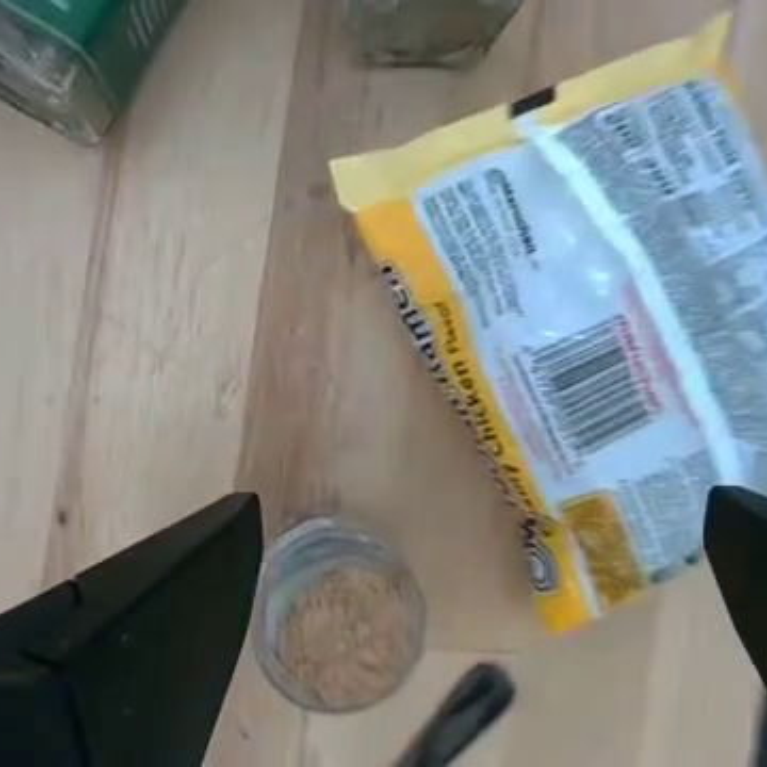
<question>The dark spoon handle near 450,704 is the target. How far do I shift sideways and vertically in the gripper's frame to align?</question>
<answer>It's 1 millimetre right and 107 millimetres down in the gripper's frame.</answer>
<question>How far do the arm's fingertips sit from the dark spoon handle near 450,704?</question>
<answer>Around 127 millimetres, I'd say.</answer>
